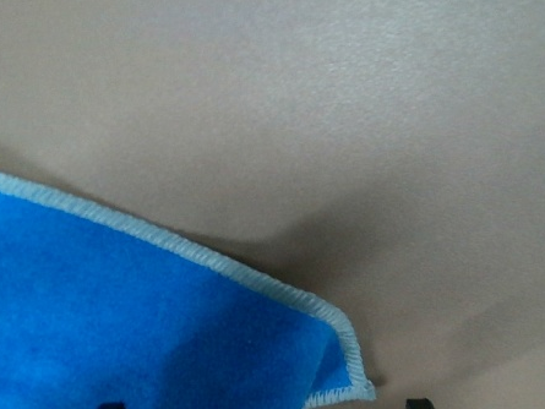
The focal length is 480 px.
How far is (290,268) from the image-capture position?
0.531 feet

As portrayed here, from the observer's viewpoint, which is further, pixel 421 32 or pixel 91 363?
pixel 91 363

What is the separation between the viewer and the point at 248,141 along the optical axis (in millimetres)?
157

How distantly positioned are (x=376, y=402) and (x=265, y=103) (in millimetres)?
113

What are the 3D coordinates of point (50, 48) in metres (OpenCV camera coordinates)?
(-0.070, -0.049, 0.157)

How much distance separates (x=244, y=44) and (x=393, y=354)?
0.381 ft

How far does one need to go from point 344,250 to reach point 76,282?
0.093 metres

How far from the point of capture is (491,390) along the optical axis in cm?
16.3

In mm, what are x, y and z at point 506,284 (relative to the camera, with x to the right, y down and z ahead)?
(81, 28, 157)

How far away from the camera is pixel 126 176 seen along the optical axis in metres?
0.161

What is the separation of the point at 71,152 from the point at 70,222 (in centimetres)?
2.4

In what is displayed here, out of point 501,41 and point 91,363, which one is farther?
point 91,363

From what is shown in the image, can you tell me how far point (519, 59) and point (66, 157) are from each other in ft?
0.490

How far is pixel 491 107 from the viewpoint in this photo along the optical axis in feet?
0.489

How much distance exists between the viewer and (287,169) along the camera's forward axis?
0.157m

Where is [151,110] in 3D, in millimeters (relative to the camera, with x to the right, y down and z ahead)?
(-39, -30, 157)

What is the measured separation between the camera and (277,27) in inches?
5.93

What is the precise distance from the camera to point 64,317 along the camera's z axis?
167 mm

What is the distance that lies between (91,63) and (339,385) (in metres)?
0.136

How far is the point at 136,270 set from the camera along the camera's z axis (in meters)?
0.164
